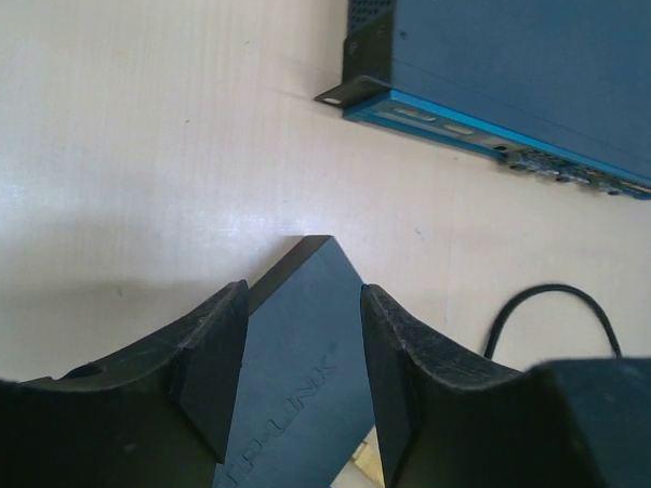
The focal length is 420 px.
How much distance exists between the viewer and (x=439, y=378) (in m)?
0.064

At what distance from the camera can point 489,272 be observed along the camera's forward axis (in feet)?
1.069

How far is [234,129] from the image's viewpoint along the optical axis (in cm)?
20.9

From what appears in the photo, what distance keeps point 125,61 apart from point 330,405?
0.610 ft

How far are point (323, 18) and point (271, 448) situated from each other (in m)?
0.227

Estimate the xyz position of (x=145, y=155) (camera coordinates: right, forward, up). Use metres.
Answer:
(-0.080, 0.185, 0.039)

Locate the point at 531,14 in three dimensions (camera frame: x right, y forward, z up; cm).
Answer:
(13.6, 27.9, 15.2)

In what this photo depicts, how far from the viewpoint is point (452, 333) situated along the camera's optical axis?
0.302m

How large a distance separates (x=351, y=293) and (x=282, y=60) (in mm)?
129

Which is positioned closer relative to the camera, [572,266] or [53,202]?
[53,202]

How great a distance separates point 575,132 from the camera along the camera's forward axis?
1.026 feet

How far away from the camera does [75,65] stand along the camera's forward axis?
0.558 feet

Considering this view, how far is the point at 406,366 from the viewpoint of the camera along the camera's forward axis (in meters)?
0.077

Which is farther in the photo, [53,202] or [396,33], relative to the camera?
[396,33]

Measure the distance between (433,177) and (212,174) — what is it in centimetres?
15.5

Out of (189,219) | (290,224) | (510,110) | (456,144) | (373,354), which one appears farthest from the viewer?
(456,144)

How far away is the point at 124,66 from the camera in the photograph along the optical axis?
18.0 centimetres

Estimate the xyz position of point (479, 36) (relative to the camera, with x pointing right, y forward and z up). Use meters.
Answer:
(0.091, 0.249, 0.122)

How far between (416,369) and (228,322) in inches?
2.52

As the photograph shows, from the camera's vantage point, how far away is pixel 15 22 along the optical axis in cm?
15.9

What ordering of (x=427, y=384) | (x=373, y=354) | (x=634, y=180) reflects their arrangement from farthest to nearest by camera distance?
1. (x=634, y=180)
2. (x=373, y=354)
3. (x=427, y=384)

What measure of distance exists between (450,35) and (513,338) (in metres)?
0.237

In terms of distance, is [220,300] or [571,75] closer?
[220,300]
